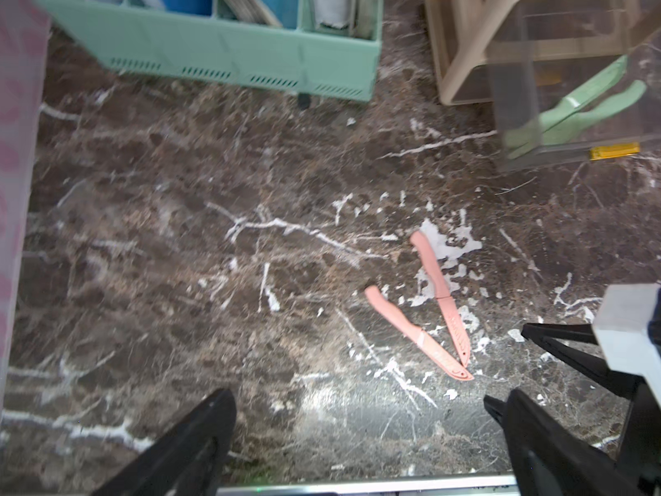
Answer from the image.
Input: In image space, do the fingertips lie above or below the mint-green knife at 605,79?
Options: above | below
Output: below
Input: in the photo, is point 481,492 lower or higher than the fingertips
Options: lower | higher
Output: lower
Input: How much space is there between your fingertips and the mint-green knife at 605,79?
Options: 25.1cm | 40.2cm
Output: 40.2cm
